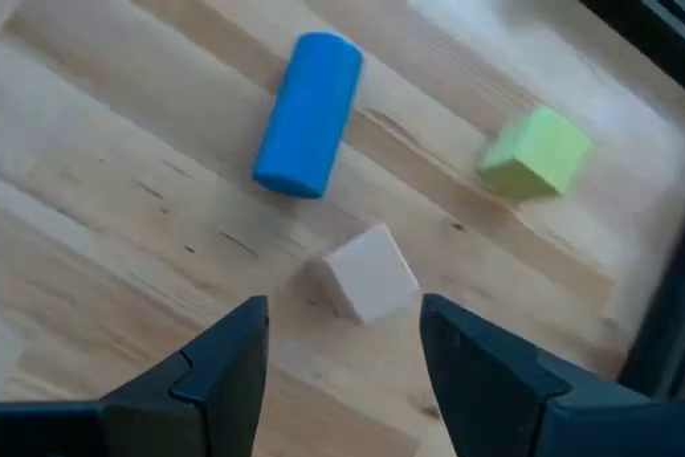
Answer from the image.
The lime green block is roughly 3.8 centimeters across.
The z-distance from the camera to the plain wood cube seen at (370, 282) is 16.7 centimeters.
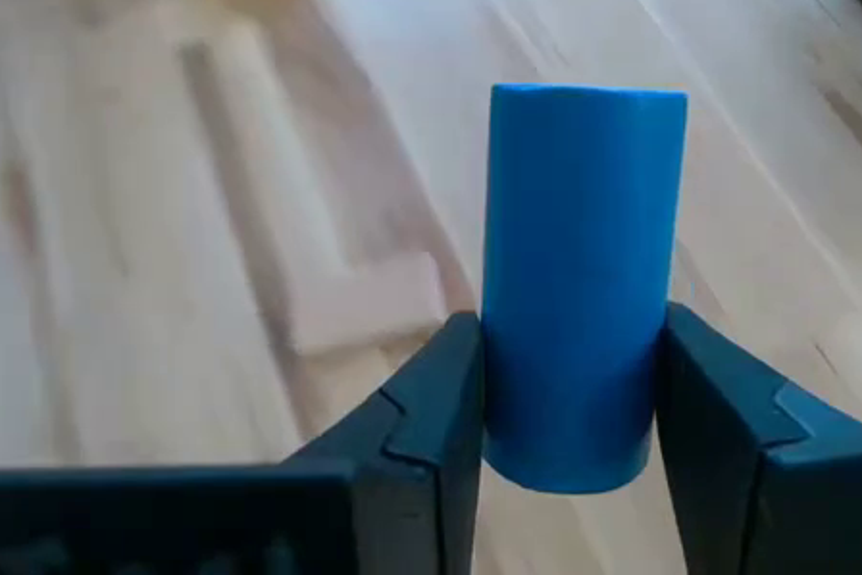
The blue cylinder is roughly 2.8 centimeters across.
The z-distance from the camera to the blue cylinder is 8.6 centimeters.
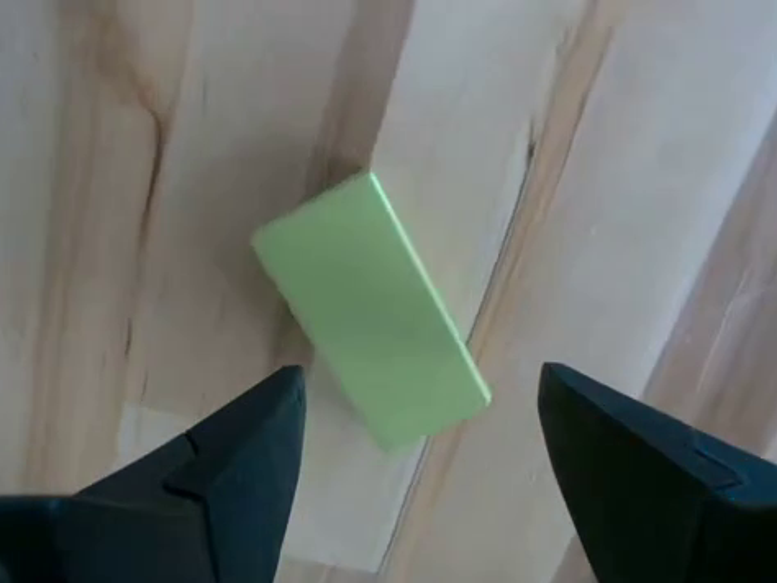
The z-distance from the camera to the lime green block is 11.2 centimeters.
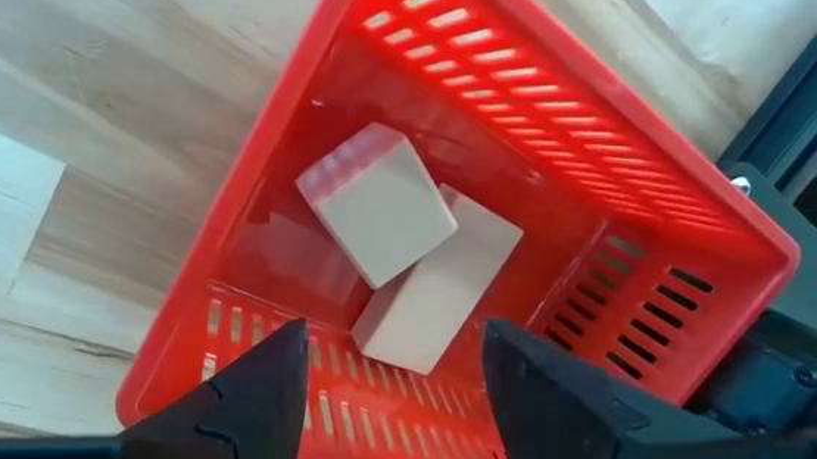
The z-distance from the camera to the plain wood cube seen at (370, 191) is 11.9 centimeters.
